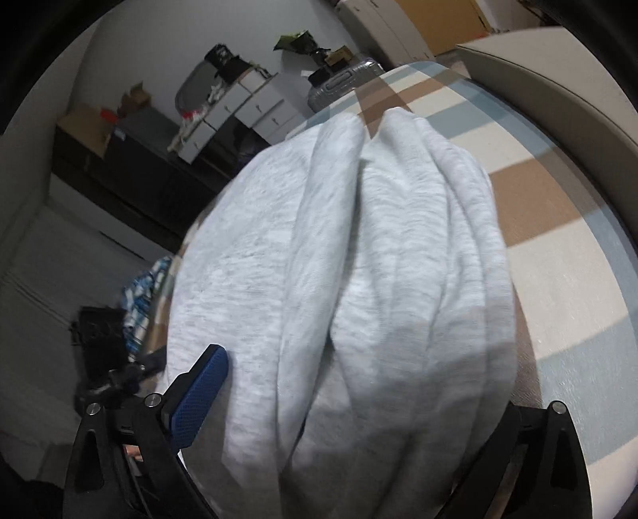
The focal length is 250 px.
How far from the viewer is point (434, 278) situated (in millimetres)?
96

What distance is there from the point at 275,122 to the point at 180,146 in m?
0.764

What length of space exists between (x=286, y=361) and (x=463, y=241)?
0.095 m

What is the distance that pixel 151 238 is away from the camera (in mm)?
2067

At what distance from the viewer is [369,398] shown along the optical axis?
0.291 ft

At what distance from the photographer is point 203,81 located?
1.235 m

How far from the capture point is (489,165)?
0.131 metres

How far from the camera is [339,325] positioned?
104 millimetres

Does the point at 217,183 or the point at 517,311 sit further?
the point at 217,183

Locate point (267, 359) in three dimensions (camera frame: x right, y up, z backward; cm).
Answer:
(-2.6, -3.8, -10.5)

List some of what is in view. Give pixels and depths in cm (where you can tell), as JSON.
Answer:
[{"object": "garment", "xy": [359, 240], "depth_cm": 11.8}, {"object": "beige padded headboard", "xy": [558, 80]}, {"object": "bed cover", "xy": [558, 280]}]

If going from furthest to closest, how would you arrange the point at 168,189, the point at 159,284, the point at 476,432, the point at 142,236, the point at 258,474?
the point at 142,236 > the point at 168,189 > the point at 159,284 > the point at 258,474 > the point at 476,432

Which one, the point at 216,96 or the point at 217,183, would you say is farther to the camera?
the point at 217,183

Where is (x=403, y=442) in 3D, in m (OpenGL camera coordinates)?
(0.031, -0.067, -0.078)

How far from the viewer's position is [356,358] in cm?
9.7

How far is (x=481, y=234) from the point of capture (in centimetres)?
9.5

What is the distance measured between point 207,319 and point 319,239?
0.277ft

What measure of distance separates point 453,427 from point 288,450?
0.243ft
